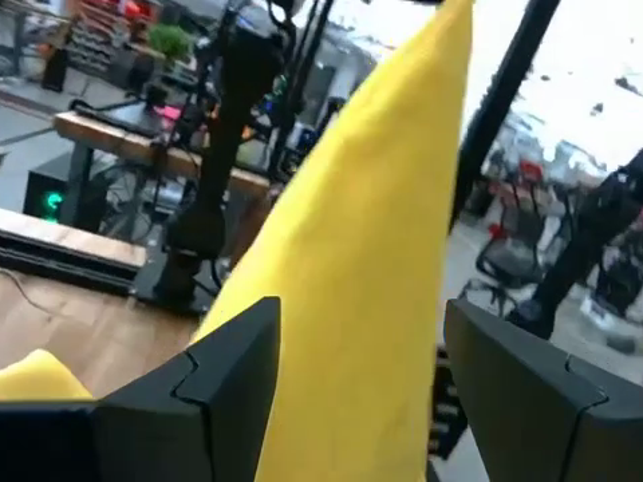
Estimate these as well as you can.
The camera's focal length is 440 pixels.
<question>Which object has the greater depth, the spot at (536, 305) or the spot at (89, 222)?</question>
<answer>The spot at (89, 222).</answer>
<question>Can you tell how far the spot at (10, 218) is from the camera?</question>
<answer>727 millimetres.</answer>
<question>Let me check the distance from the spot at (614, 463) to the spot at (10, 218).</question>
<answer>877 millimetres.</answer>
<question>Need the closer of the spot at (614, 463) and the spot at (477, 169) to the camera.</question>
<answer>The spot at (614, 463).</answer>
<question>I'm trying to tell which is farther from the camera, the spot at (635, 264) or the spot at (283, 28).</question>
<answer>The spot at (635, 264).</answer>
<question>If you measured straight from the spot at (89, 222) to the spot at (283, 28) with a ruler, what would you get?</question>
<answer>1773 millimetres.</answer>
